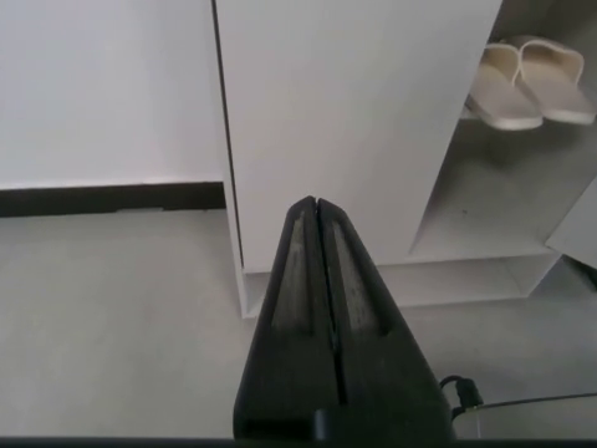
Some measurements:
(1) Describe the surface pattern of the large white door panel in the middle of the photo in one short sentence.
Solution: The panel is plain and smooth, with no visible pattern.
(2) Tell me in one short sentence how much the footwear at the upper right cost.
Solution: The photo doesn't show any price, so I can't tell what the footwear cost.
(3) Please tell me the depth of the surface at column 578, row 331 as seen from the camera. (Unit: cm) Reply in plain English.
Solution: Measured from the camera, the surface at column 578, row 331 is 62.0 cm away.
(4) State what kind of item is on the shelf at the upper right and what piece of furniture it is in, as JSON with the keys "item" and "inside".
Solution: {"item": "pair of slippers", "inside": "white cabinet"}
